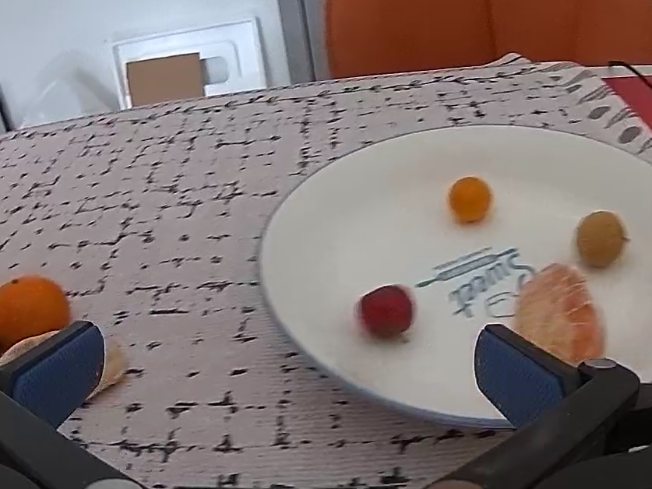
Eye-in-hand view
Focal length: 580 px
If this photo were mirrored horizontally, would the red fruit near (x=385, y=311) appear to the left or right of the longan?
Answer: right
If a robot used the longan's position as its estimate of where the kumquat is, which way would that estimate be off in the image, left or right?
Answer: right
